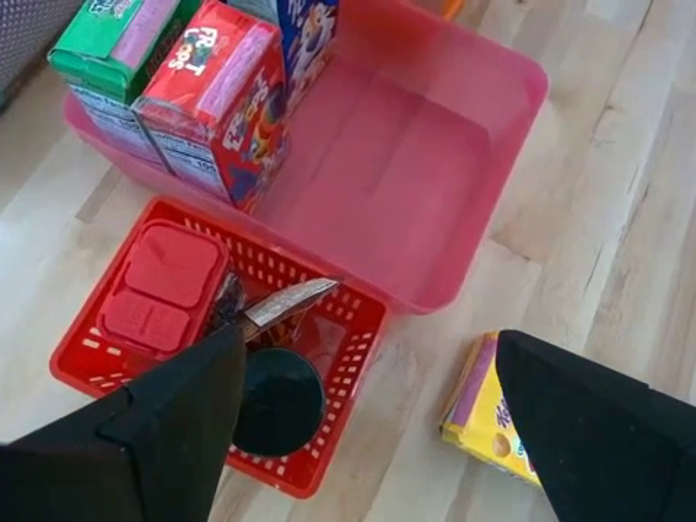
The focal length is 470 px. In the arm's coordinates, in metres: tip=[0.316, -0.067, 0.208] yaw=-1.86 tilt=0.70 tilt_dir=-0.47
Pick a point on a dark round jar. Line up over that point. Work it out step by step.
Dark round jar: at (276, 399)
Where the gripper would land: (325, 383)
Error right in the image: about -0.020 m
Error up in the image: about -0.007 m
Image right, in the arm's axes = (cos(yaw), sin(yaw)) = (cos(-1.86), sin(-1.86)) = (-0.285, -0.958)
Image up, in the arm's axes = (-sin(yaw), cos(yaw)) = (0.958, -0.285)
Move = error right * image right + error up * image up = -0.020 * (-0.285, -0.958) + (-0.007) * (0.958, -0.285) = (-0.001, 0.021) m
New position = tip + move = (0.316, -0.067) + (-0.001, 0.021) = (0.315, -0.046) m
Distance to move = sqrt((-0.001)^2 + 0.021^2) = 0.021 m
Lined up before the move (within 0.02 m)? 0.021 >= 0.02, so no
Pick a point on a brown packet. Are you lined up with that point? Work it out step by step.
Brown packet: at (284, 303)
Where the gripper would land: (325, 383)
Error right in the image: about -0.017 m
Error up in the image: about 0.036 m
Image right, in the arm's axes = (cos(yaw), sin(yaw)) = (cos(-1.86), sin(-1.86)) = (-0.285, -0.958)
Image up, in the arm's axes = (-sin(yaw), cos(yaw)) = (0.958, -0.285)
Move = error right * image right + error up * image up = -0.017 * (-0.285, -0.958) + 0.036 * (0.958, -0.285) = (0.039, 0.006) m
New position = tip + move = (0.316, -0.067) + (0.039, 0.006) = (0.355, -0.061) m
Distance to move = sqrt(0.039^2 + 0.006^2) = 0.039 m
Lined up (within 0.02 m)? 0.039 >= 0.02, so no
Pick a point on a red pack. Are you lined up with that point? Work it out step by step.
Red pack: at (160, 287)
Where the gripper would land: (325, 383)
Error right in the image: about -0.077 m
Error up in the image: about 0.047 m
Image right, in the arm's axes = (cos(yaw), sin(yaw)) = (cos(-1.86), sin(-1.86)) = (-0.285, -0.958)
Image up, in the arm's axes = (-sin(yaw), cos(yaw)) = (0.958, -0.285)
Move = error right * image right + error up * image up = -0.077 * (-0.285, -0.958) + 0.047 * (0.958, -0.285) = (0.067, 0.060) m
New position = tip + move = (0.316, -0.067) + (0.067, 0.060) = (0.383, -0.007) m
Distance to move = sqrt(0.067^2 + 0.060^2) = 0.090 m
Lined up (within 0.02 m)? 0.090 >= 0.02, so no
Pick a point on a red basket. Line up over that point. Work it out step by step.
Red basket: at (341, 311)
Where the gripper would land: (325, 383)
Error right in the image: about 0.021 m
Error up in the image: about 0.052 m
Image right, in the arm's axes = (cos(yaw), sin(yaw)) = (cos(-1.86), sin(-1.86)) = (-0.285, -0.958)
Image up, in the arm's axes = (-sin(yaw), cos(yaw)) = (0.958, -0.285)
Move = error right * image right + error up * image up = 0.021 * (-0.285, -0.958) + 0.052 * (0.958, -0.285) = (0.044, -0.035) m
New position = tip + move = (0.316, -0.067) + (0.044, -0.035) = (0.360, -0.102) m
Distance to move = sqrt(0.044^2 + (-0.035)^2) = 0.056 m
Lined up before the move (within 0.02 m)? 0.056 >= 0.02, so no
